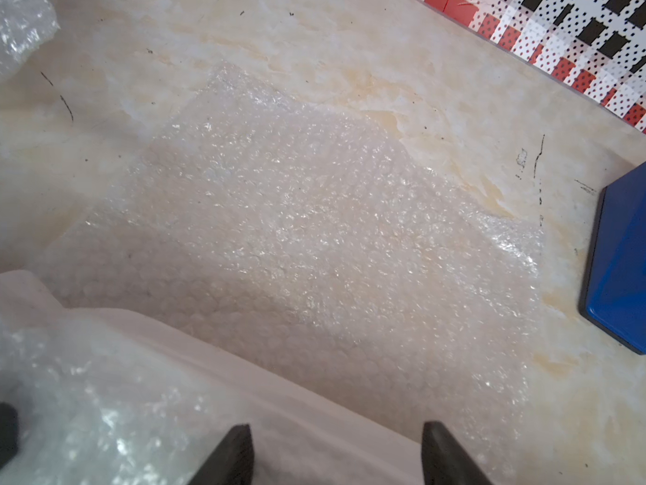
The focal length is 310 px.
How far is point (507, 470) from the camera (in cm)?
20.1
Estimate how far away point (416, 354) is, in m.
0.214
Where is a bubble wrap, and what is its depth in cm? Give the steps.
Location: (275, 234)
Edge pixels: (127, 177), (528, 333)
Size in the image = sqrt((528 - 127)**2 + (333 - 177)**2) = 430 px
Real size ~ 31.3 cm
Distance = focal length * real size / size in the image = 310 * 31.3 / 430 = 22.6 cm
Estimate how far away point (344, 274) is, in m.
0.223
